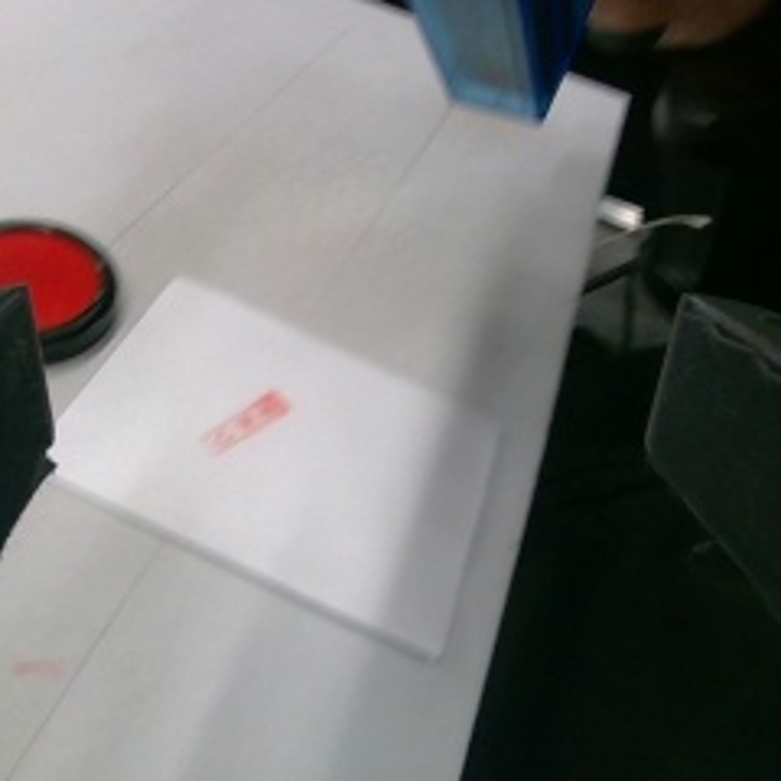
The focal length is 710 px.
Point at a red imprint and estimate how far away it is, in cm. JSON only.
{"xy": [271, 405], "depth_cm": 26.6}
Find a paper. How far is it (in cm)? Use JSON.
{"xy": [304, 466], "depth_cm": 25.2}
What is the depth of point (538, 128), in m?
0.454
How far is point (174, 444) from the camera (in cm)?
24.7
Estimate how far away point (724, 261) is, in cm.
42.9
